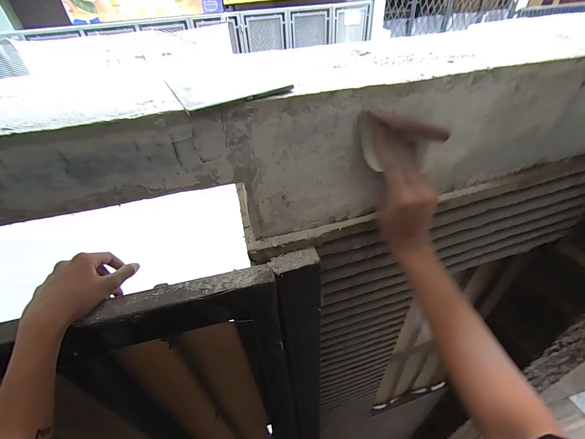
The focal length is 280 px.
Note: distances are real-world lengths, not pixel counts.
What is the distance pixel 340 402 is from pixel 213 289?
2.210 ft

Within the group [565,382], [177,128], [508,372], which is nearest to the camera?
[177,128]

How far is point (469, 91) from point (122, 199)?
383 millimetres

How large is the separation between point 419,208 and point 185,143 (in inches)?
9.62

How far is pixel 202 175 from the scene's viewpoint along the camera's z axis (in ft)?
0.901

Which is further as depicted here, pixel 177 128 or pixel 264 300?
pixel 264 300

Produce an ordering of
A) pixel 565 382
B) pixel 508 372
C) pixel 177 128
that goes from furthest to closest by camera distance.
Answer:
pixel 565 382
pixel 508 372
pixel 177 128

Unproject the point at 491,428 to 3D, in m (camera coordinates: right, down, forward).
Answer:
(0.192, 0.202, 0.266)

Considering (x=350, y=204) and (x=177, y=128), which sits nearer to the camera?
(x=177, y=128)

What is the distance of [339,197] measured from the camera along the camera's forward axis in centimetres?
34.3

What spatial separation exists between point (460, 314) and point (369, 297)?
0.203 m

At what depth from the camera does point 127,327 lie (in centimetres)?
30.7

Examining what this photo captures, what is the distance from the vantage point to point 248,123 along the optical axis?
0.841ft

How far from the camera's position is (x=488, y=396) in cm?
27.4

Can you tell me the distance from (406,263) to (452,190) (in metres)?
0.151

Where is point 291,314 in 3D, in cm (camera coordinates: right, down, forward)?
(-0.2, 13.7, 39.9)

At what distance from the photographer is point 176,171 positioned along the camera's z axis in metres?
0.265

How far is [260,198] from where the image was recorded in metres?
0.309

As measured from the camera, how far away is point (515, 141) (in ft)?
1.244

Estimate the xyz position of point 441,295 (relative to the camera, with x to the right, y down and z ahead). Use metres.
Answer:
(0.168, 0.086, 0.312)

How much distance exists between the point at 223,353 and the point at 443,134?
490mm

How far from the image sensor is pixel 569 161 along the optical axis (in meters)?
0.442

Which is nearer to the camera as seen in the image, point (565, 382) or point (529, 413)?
point (529, 413)
